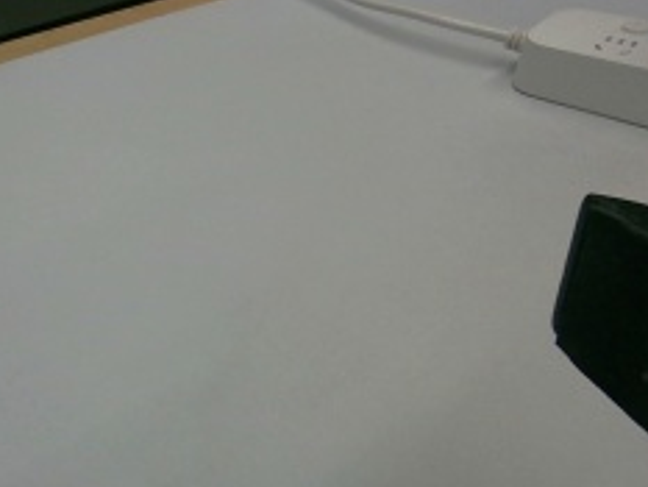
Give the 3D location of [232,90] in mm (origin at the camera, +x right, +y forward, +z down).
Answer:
(-62, 404, -103)

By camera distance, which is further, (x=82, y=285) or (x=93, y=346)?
(x=82, y=285)

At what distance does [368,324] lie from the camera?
9.32 inches

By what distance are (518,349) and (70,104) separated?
0.318 metres

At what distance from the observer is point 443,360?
0.735 ft

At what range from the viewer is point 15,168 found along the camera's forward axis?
0.324 metres

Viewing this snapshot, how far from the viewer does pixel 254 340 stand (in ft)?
0.746

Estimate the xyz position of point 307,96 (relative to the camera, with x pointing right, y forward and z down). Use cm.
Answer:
(-1.2, 39.8, -9.6)

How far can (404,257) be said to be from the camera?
0.885 ft

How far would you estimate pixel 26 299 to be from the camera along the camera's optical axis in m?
0.240

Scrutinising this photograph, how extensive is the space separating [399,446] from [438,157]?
18.2 cm

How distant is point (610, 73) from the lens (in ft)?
1.170

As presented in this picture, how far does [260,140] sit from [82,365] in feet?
0.594

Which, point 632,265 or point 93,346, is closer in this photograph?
point 632,265

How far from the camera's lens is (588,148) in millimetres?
344

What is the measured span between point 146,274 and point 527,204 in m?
0.180

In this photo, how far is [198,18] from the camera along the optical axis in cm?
52.3

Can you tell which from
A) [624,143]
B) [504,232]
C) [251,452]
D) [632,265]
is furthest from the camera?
[624,143]

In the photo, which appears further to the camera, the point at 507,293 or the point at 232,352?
the point at 507,293

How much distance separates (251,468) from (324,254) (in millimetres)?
108

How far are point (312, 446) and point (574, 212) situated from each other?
0.174 m

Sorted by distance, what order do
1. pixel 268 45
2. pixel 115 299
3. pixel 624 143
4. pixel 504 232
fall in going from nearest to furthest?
pixel 115 299, pixel 504 232, pixel 624 143, pixel 268 45

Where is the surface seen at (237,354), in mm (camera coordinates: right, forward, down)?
(-32, 222, 41)
